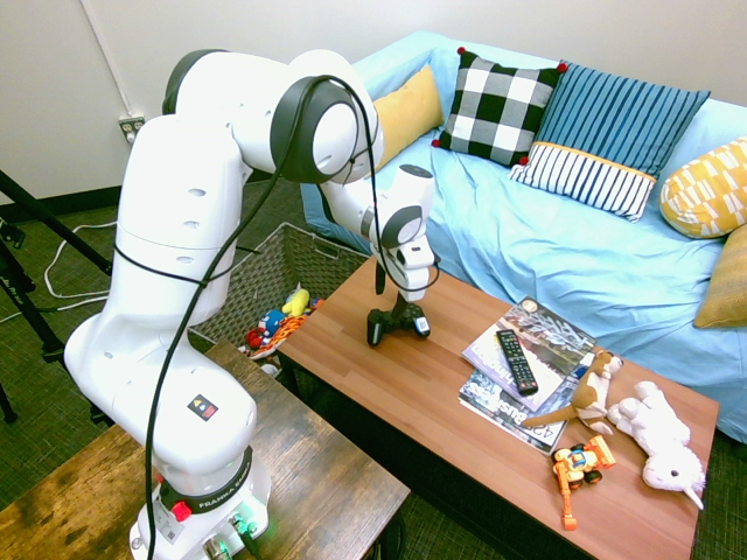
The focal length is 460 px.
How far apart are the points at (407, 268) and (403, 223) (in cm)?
12.4
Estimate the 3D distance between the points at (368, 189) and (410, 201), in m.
0.08
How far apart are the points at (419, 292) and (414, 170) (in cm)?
24.4
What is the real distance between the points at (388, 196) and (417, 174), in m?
0.07
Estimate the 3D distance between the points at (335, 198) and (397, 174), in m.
0.12
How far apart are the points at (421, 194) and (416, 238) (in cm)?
10.2
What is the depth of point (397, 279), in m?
0.97
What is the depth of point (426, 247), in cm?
91.9
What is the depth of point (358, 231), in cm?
83.6
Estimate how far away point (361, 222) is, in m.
0.82
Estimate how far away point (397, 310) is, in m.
1.02
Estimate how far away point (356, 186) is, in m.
0.84
